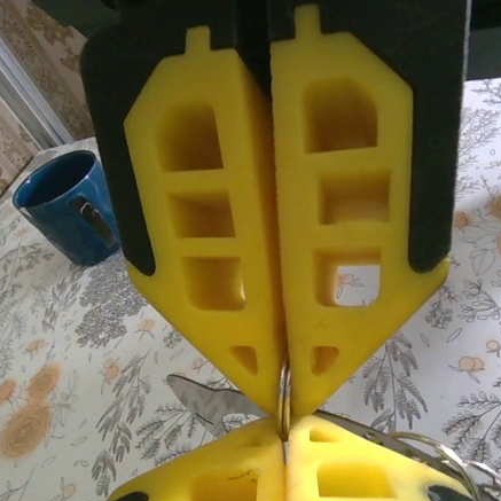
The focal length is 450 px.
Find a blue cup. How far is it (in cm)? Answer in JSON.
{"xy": [62, 197], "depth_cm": 39.8}
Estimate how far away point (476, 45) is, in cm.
9.5
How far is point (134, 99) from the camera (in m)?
0.068
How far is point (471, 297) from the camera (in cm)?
29.9
